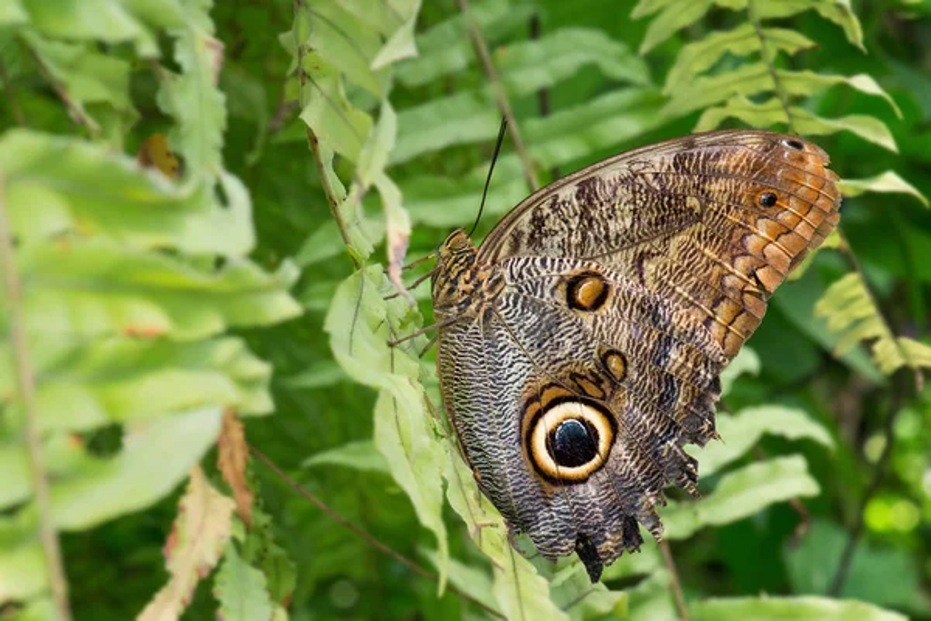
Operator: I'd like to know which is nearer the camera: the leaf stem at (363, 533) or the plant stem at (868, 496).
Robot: leaf stem
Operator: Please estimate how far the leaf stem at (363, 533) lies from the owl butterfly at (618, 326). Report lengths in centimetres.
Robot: 7
